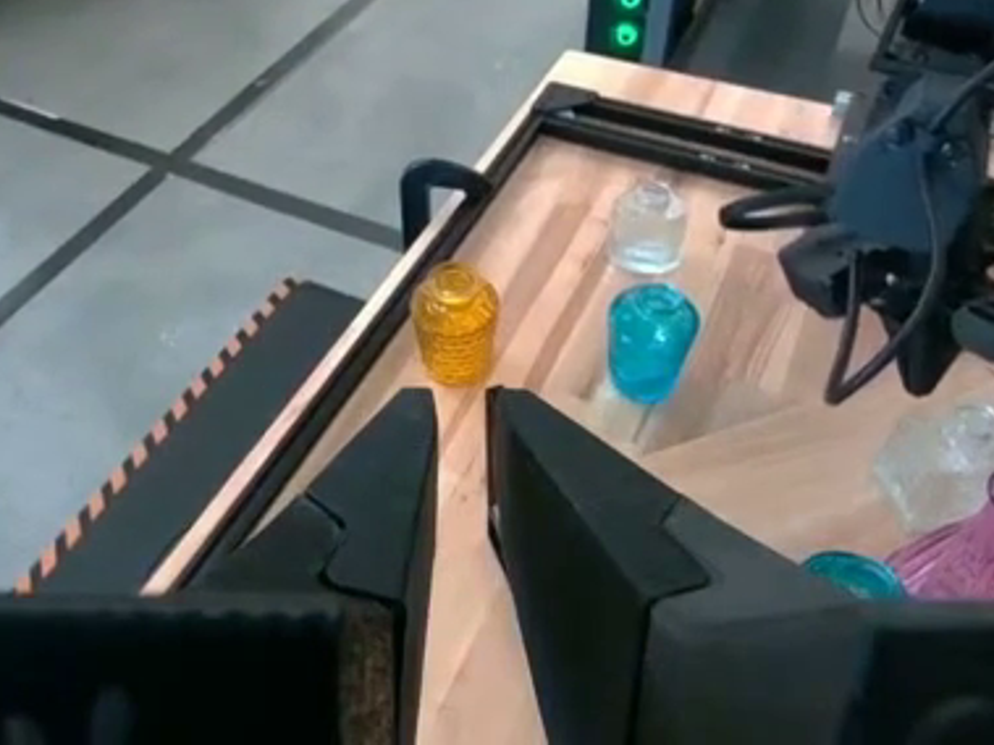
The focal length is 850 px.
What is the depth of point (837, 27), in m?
2.433
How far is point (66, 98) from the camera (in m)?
2.760
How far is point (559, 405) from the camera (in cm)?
71.4
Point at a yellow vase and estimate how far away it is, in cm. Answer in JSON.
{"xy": [457, 302], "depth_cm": 67.9}
